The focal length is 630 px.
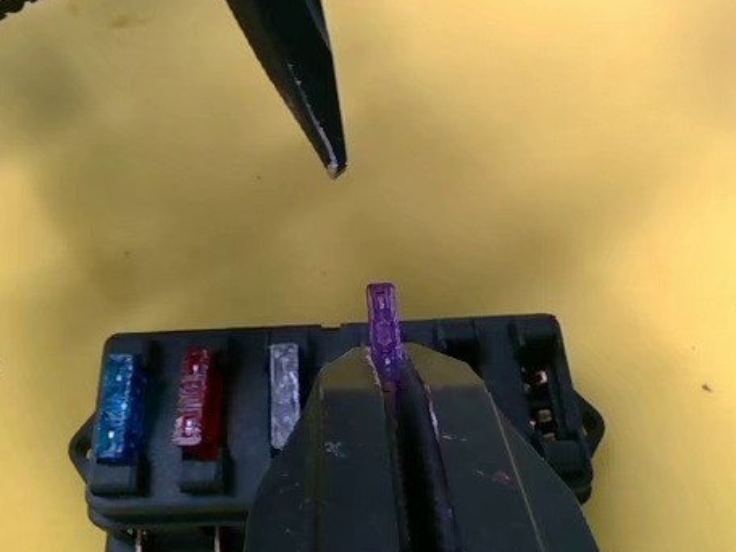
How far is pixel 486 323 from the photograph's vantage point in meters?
0.128

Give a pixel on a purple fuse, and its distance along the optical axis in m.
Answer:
(381, 320), 0.106 m

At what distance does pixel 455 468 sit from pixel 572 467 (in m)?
0.057

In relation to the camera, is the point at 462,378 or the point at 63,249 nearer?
the point at 462,378

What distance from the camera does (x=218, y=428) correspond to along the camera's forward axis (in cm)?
11.5

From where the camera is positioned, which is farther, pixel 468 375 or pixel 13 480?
pixel 13 480

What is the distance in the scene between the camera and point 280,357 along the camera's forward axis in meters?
0.118

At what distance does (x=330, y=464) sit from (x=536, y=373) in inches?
2.80

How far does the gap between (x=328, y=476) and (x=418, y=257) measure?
0.106 m

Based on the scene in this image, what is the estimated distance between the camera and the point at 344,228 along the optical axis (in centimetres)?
16.9

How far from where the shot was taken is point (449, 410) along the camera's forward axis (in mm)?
73

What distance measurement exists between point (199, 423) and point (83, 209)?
0.089 meters

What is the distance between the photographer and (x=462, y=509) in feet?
0.201

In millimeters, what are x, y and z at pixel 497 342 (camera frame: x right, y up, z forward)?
(25, -13, 126)

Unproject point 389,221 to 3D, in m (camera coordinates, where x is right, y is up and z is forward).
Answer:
(0.005, 0.014, 0.170)

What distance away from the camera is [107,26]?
197 millimetres

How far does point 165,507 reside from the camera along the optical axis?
10.9cm

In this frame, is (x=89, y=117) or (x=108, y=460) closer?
(x=108, y=460)
